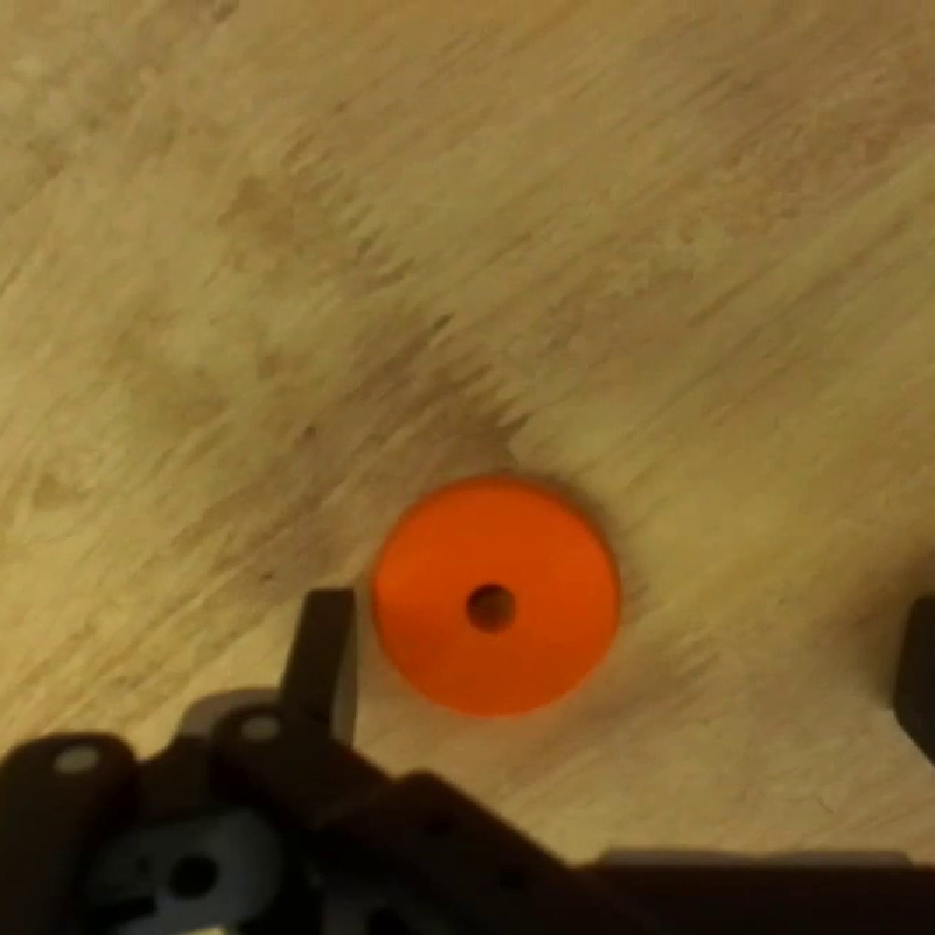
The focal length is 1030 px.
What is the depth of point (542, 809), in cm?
17.0
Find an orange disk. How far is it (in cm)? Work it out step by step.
Pixel: (496, 575)
Opposite edges: (408, 511), (579, 682)
Apparent span = √((579 − 408)² + (682 − 511)²) = 242 px
Physical span ≈ 3.7 cm
Distance = focal length × physical span / apparent span = 1030 × 3.7 / 242 = 15.7 cm
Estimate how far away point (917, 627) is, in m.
0.15
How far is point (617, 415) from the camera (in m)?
0.16
